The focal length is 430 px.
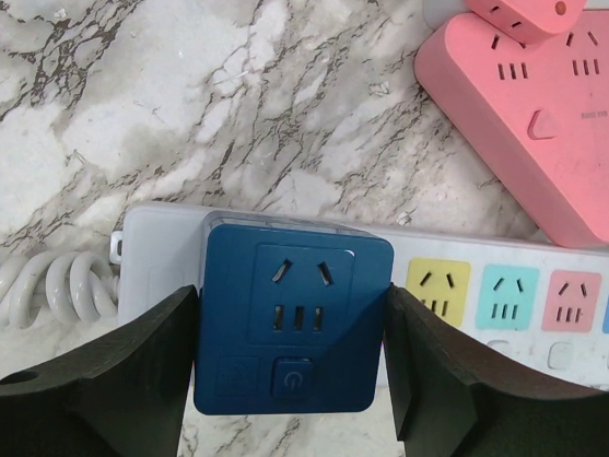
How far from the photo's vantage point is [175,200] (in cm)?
20.5

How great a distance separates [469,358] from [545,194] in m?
0.155

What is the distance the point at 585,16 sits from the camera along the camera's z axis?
209 millimetres

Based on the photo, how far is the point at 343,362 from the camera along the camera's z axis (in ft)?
0.441

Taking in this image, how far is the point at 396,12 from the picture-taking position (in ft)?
0.718

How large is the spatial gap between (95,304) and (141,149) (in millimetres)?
74

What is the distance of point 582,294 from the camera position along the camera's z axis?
9.00 inches

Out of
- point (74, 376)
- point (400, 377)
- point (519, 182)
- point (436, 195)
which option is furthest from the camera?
point (436, 195)

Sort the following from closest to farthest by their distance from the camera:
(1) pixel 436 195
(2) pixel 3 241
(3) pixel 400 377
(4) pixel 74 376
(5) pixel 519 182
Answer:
1. (4) pixel 74 376
2. (3) pixel 400 377
3. (2) pixel 3 241
4. (5) pixel 519 182
5. (1) pixel 436 195

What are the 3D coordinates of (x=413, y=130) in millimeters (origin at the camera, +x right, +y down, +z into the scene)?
(58, -52, 228)

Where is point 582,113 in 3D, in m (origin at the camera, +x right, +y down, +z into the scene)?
(0.135, -0.056, 0.205)

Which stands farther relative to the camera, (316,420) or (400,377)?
(316,420)

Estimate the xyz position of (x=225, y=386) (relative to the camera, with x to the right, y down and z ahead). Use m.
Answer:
(-0.023, 0.047, 0.126)

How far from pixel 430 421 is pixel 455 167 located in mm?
175

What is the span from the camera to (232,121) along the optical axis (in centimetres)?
20.7

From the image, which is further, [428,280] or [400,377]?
[428,280]

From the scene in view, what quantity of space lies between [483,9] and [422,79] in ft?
0.130

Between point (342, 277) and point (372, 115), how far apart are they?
118mm

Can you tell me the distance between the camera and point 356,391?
0.448 ft

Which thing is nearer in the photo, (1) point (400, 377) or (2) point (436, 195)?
(1) point (400, 377)

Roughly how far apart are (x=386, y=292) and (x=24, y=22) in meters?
0.185

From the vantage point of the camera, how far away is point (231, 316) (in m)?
0.125

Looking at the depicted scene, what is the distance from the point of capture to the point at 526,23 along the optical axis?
0.185m
